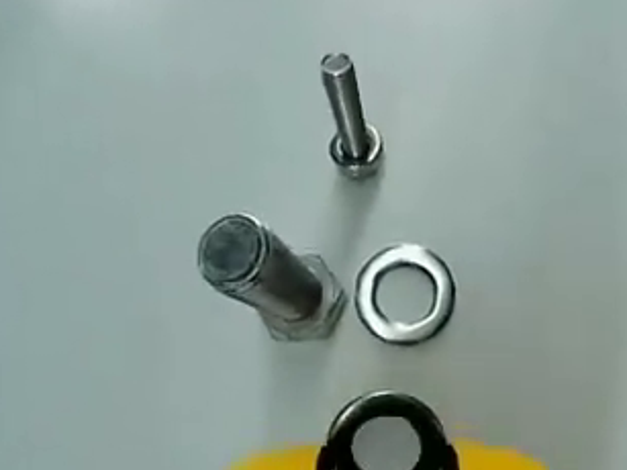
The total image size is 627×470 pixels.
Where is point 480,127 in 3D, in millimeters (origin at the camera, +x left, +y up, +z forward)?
(-70, 47, 171)

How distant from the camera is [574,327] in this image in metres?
0.14

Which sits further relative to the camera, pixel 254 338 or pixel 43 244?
pixel 43 244

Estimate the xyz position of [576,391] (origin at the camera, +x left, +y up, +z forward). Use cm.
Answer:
(-9.6, -5.8, 13.1)

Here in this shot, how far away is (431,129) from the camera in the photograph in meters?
0.17

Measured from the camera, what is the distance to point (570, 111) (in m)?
0.16

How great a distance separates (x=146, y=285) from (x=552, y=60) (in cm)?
21.7

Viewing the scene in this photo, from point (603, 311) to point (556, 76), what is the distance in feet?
0.36

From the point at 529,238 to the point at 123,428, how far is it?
0.625 ft

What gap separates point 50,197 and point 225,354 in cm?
14.7

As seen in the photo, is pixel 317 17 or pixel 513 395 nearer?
pixel 513 395

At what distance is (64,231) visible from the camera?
0.675 ft

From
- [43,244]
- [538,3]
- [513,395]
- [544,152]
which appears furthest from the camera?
[43,244]

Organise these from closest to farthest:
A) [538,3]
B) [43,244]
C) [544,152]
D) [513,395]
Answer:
[513,395] → [544,152] → [538,3] → [43,244]

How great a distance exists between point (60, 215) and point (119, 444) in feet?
0.41

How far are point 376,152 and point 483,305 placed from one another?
0.07m

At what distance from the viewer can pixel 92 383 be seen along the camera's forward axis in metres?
0.18

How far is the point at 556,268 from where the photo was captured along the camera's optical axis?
147mm

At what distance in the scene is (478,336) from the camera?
0.481 feet

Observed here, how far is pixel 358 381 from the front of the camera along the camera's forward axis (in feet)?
0.50

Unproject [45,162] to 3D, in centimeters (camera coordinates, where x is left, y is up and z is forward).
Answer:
(16.6, 4.5, 22.7)

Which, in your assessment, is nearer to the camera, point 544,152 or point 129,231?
point 544,152

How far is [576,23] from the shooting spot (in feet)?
0.58
